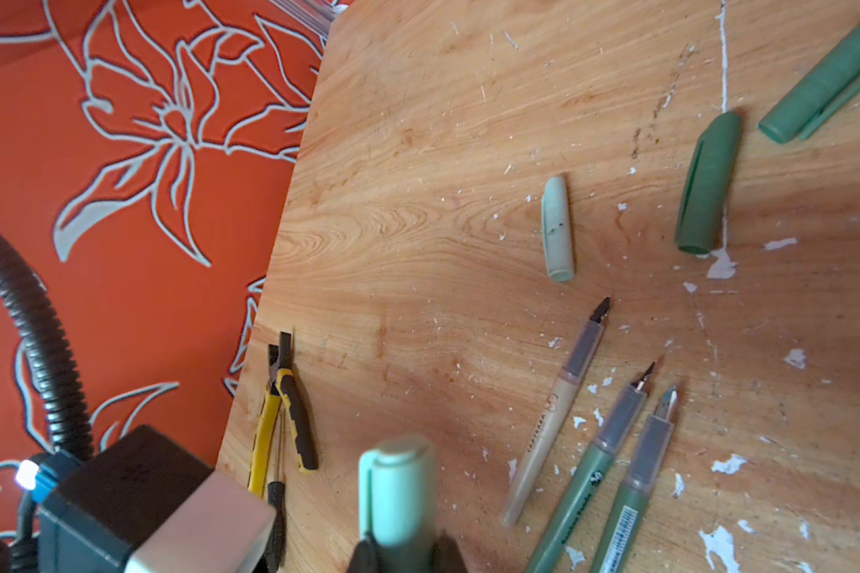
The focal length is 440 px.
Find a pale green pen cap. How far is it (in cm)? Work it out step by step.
Location: (555, 209)
Edges: (551, 178), (561, 281)
Span in the image = √((561 - 551)² + (281 - 178)²) = 103 px
True span ≈ 5.9 cm
Depth = focal length × true span / span in the image = 440 × 5.9 / 103 = 25.2 cm
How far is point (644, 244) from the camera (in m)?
0.219
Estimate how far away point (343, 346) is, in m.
0.423
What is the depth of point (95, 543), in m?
0.099
